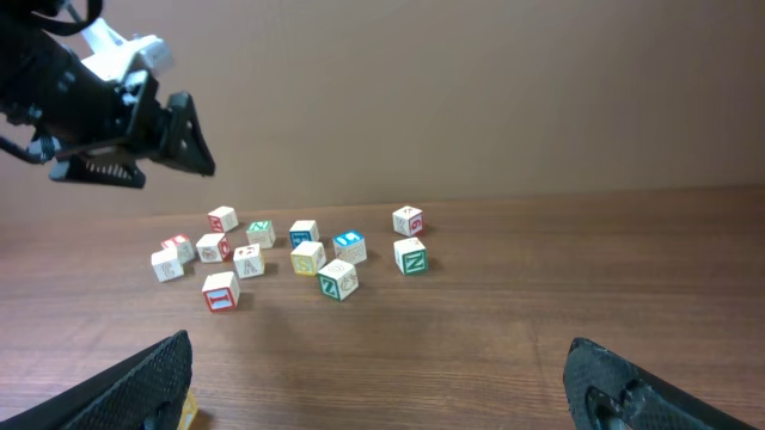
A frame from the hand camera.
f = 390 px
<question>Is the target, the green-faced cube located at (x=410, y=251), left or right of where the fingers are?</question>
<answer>The answer is right.</answer>
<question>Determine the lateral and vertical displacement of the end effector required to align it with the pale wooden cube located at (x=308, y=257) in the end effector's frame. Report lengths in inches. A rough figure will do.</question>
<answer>In the tool frame, pointing the fingers straight at the pale wooden cube located at (x=308, y=257) calls for a shift of 3 inches left and 7 inches down.</answer>
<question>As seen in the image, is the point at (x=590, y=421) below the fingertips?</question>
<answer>Yes.</answer>
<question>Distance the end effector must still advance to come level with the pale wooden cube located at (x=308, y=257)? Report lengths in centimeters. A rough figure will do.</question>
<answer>That'd be 33 centimeters.</answer>
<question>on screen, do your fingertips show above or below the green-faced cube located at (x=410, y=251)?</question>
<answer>The fingertips appear below the green-faced cube located at (x=410, y=251) in the 2D image.</answer>
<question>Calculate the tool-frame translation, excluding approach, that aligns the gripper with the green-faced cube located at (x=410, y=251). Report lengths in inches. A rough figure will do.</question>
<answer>The sideways and vertical offset from the gripper's axis to the green-faced cube located at (x=410, y=251) is 1 inch right and 6 inches down.</answer>
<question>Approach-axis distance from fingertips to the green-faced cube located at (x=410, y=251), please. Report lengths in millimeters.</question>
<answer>Looks like 314 millimeters.</answer>
